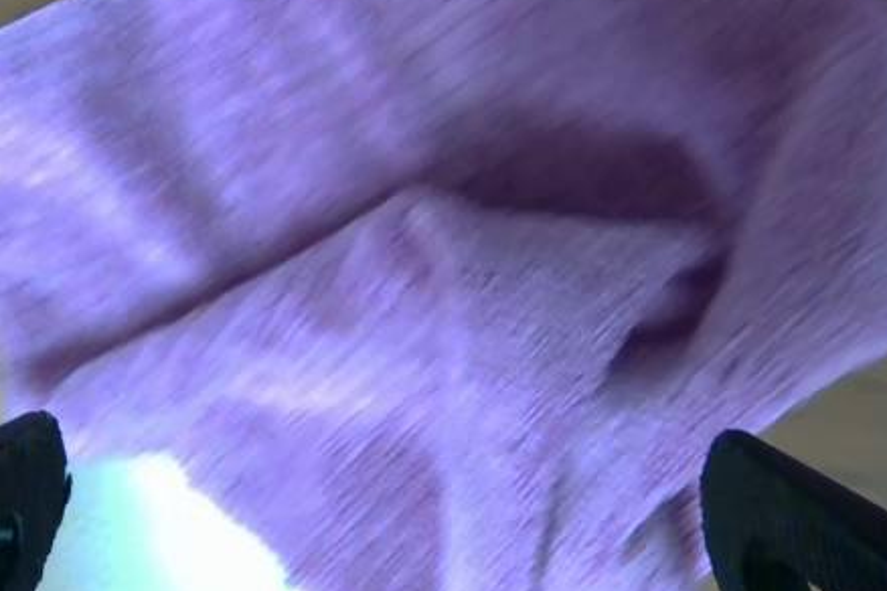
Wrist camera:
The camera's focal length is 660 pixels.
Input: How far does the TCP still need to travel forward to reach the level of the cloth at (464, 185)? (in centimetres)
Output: 10.2 cm
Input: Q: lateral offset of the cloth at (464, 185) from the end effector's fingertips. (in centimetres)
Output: right 2.3 cm
